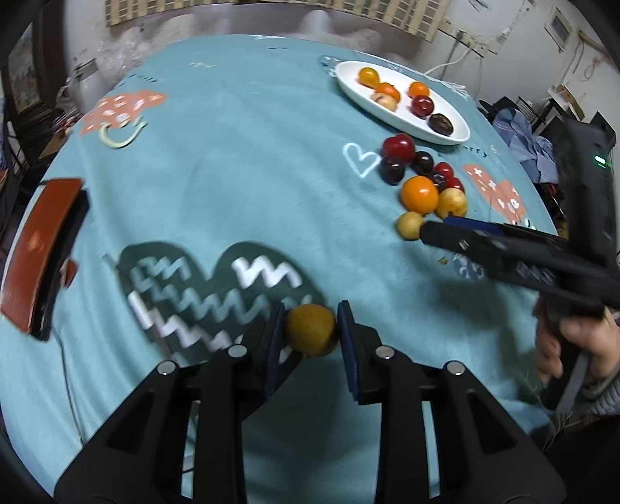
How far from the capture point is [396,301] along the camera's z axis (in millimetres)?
176

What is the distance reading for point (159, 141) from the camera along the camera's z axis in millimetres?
197

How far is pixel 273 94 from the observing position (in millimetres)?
278

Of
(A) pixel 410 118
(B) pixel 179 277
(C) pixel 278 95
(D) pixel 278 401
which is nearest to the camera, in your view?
(D) pixel 278 401

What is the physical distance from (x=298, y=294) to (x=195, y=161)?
0.157m

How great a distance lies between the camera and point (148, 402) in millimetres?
47

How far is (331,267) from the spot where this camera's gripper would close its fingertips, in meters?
0.054

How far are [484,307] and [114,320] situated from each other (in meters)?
0.317

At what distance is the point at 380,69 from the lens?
0.377 metres

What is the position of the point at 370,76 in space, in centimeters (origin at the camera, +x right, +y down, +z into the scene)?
(10.6, -29.7, 33.0)

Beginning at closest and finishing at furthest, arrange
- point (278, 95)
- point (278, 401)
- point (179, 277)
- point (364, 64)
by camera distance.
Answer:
point (278, 401)
point (179, 277)
point (278, 95)
point (364, 64)

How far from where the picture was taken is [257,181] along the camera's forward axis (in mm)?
201

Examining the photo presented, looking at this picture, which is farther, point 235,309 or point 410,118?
point 410,118

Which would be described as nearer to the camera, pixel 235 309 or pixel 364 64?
pixel 235 309

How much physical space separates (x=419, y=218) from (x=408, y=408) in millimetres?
180

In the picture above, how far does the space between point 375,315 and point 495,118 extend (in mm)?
1273

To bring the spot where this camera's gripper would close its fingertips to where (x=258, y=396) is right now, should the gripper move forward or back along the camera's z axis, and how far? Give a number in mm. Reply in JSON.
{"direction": "back", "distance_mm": 69}

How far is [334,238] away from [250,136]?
0.141m

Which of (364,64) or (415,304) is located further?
(364,64)

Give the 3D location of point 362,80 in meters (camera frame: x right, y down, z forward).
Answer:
(0.094, -0.295, 0.341)

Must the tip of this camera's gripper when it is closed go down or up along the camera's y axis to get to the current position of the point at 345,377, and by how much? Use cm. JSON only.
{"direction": "down", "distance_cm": 5.2}

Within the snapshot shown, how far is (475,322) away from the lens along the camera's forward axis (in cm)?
17.9

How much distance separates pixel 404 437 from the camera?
0.039 metres

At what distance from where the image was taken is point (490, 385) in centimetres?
14.8

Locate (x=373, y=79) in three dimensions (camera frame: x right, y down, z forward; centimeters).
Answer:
(11.2, -29.3, 33.3)

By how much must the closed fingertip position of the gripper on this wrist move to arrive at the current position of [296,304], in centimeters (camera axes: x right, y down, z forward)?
(-0.8, 0.0, 1.2)

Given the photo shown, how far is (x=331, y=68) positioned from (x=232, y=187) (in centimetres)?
35.4
